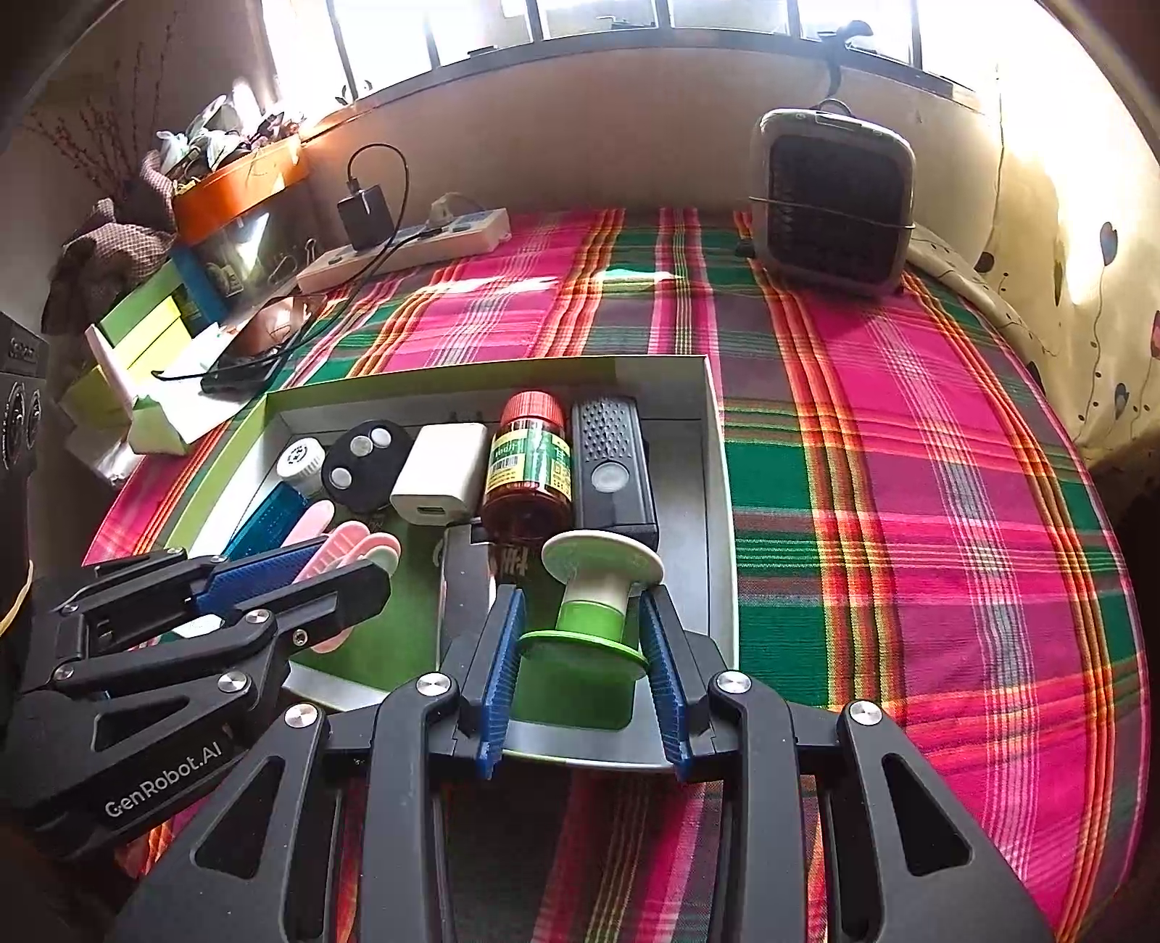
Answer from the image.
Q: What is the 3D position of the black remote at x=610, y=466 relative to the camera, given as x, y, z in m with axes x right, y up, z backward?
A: (0.011, 0.007, -0.151)
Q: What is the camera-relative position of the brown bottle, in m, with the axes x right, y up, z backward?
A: (-0.016, -0.007, -0.142)
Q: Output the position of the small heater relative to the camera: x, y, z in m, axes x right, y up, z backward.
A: (0.165, 0.188, -0.207)
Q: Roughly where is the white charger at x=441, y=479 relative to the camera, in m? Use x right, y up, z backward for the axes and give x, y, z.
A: (-0.051, 0.002, -0.162)
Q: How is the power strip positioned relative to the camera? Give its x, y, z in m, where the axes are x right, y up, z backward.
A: (-0.096, 0.232, -0.357)
